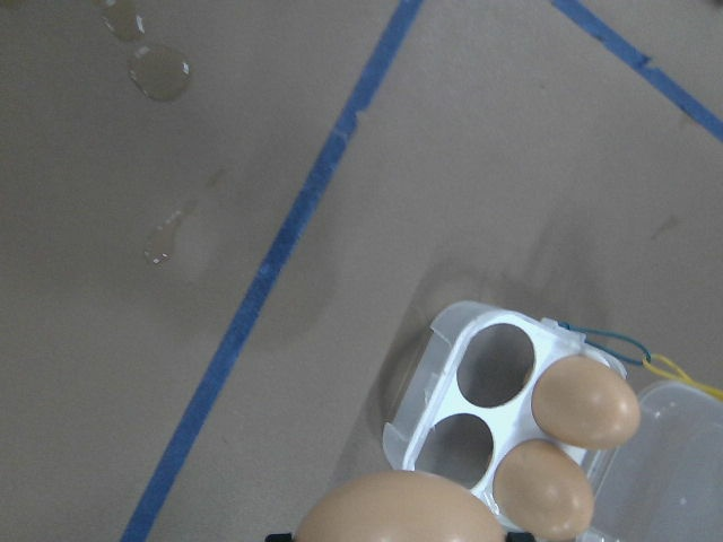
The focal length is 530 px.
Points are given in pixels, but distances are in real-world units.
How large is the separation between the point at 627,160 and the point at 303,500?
0.25 m

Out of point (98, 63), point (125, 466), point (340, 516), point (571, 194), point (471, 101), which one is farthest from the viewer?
point (571, 194)

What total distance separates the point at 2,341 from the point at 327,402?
141 millimetres

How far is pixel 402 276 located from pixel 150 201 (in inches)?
4.76

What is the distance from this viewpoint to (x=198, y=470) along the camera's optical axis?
24.4 centimetres

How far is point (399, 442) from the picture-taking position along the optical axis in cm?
25.7

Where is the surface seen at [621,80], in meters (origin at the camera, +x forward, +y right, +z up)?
(0.286, 0.141, 0.105)

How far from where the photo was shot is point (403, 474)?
15.4cm

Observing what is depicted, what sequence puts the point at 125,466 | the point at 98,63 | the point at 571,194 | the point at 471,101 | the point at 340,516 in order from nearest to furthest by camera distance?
the point at 340,516
the point at 98,63
the point at 125,466
the point at 471,101
the point at 571,194

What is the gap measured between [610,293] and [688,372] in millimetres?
87

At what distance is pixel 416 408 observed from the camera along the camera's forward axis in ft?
0.84

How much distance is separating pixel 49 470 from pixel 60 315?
2.67 inches

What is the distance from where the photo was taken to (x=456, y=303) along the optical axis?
274mm

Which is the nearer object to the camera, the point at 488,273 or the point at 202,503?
the point at 202,503

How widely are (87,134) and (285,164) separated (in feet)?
0.26

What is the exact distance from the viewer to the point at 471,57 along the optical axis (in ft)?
0.84

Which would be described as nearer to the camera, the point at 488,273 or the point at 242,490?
the point at 242,490

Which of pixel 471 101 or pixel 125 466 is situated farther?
pixel 471 101

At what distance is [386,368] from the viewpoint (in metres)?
0.27

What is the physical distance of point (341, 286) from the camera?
253 millimetres

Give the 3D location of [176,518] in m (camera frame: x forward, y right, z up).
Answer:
(0.244, -0.086, -0.114)

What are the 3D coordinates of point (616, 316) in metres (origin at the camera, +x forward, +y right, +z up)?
(0.308, 0.149, -0.025)

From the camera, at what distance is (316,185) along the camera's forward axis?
0.24 m
